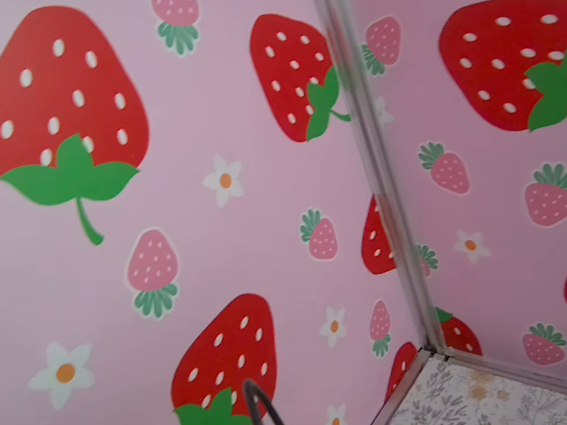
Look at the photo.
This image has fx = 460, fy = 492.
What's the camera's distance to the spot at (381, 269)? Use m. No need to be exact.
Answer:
About 0.83 m
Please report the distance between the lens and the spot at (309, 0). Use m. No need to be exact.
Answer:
About 0.69 m
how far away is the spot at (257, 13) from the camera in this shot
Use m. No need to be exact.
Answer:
About 0.62 m
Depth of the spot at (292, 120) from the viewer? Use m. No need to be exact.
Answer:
About 0.67 m
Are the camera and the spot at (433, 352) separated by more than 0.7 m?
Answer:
Yes
